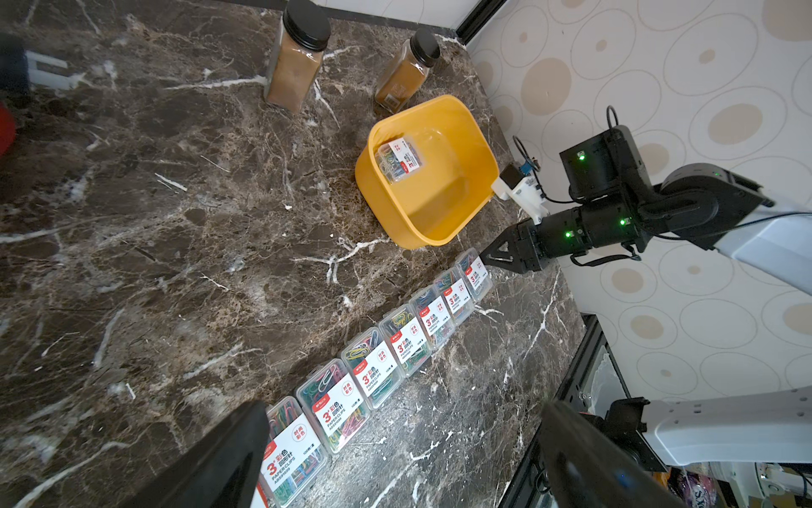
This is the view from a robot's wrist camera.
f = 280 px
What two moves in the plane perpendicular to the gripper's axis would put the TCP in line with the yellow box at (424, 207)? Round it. Right 3 centimeters; down 5 centimeters.
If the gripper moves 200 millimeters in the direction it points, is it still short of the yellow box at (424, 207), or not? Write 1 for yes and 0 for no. 1
